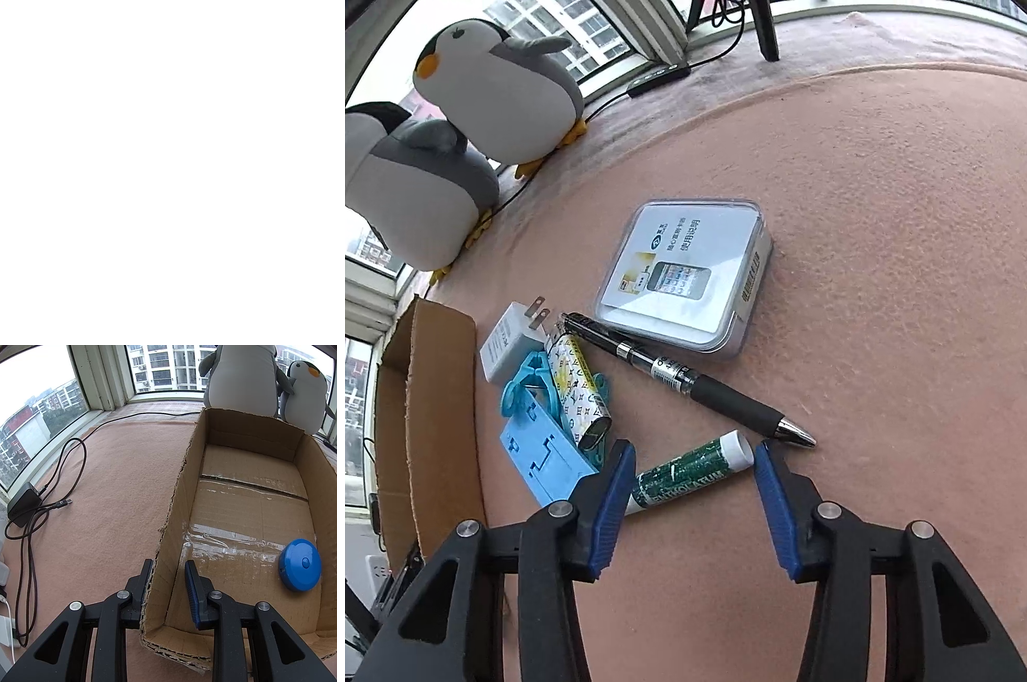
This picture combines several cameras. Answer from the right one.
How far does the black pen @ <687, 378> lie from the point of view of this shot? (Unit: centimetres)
13.4 cm.
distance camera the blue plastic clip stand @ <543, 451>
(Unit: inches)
5.6 in.
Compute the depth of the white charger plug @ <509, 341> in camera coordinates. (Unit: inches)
7.2 in.
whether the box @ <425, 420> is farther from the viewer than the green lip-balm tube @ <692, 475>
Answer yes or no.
Yes.
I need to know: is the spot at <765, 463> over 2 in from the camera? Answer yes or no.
Yes.
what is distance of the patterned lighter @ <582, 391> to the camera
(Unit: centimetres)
14.2 cm.
